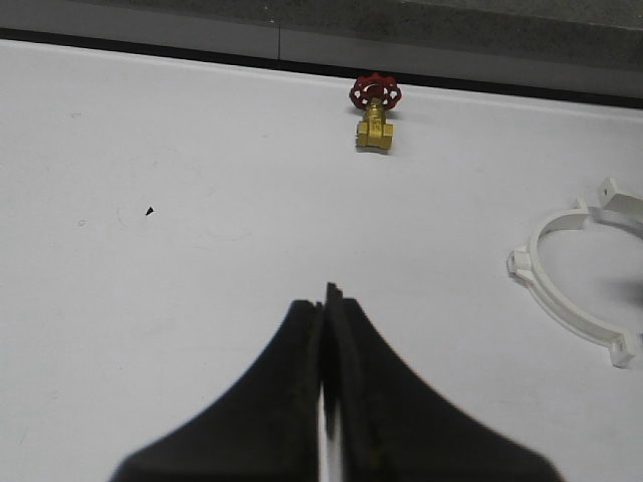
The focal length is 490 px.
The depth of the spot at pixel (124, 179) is 42.8 centimeters.
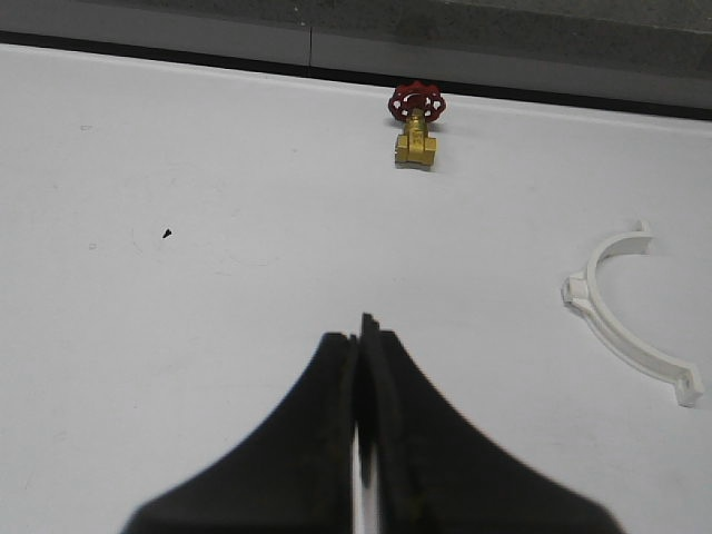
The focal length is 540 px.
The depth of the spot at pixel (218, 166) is 46.3 centimeters.
